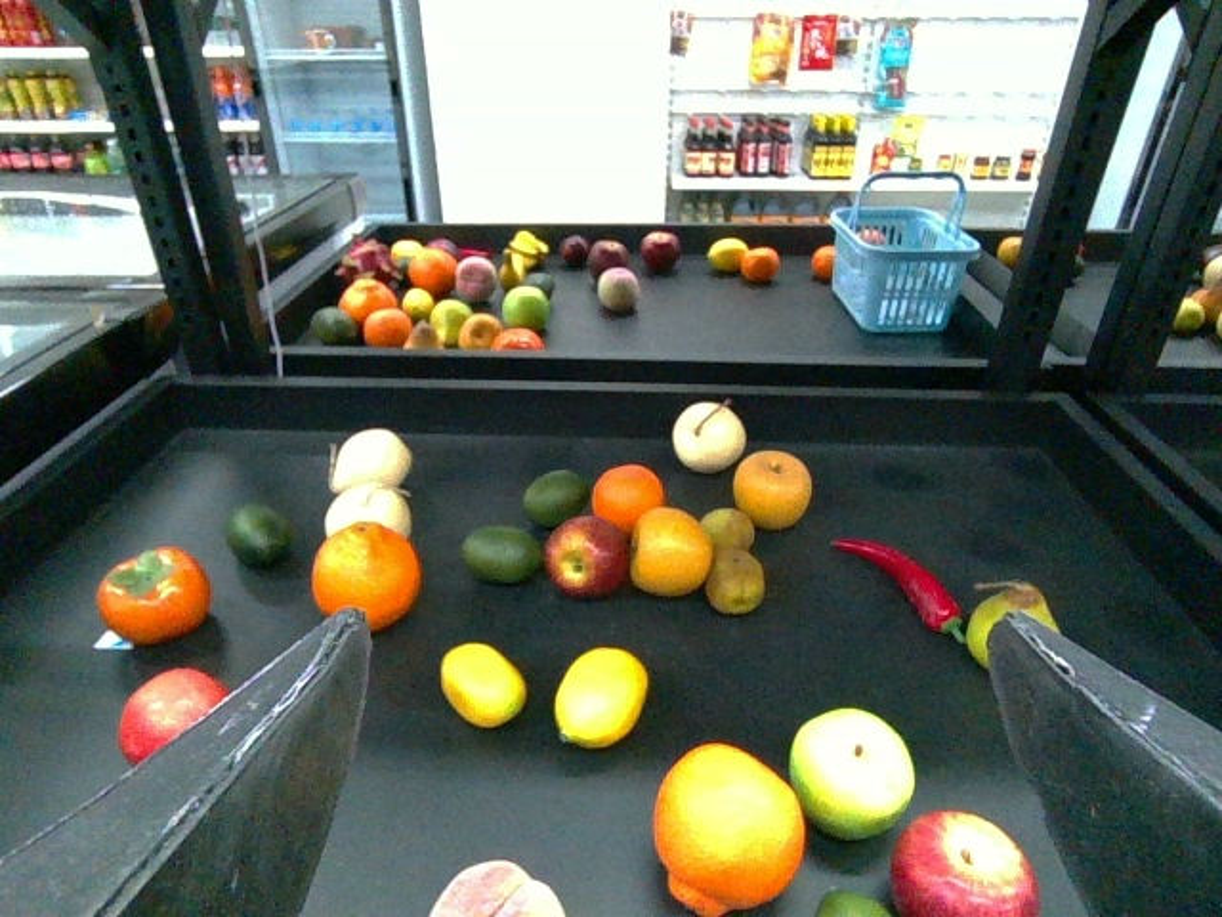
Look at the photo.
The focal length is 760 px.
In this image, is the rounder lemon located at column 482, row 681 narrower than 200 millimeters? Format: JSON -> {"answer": true}
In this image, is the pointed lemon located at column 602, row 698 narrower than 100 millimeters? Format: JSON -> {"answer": true}
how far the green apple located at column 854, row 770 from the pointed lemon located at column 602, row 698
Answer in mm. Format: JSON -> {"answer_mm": 186}
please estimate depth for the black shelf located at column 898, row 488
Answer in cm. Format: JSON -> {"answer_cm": 90.3}
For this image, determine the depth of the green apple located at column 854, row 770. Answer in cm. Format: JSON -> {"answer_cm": 50.5}
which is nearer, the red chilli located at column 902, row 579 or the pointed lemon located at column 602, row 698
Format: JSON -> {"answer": "pointed lemon"}
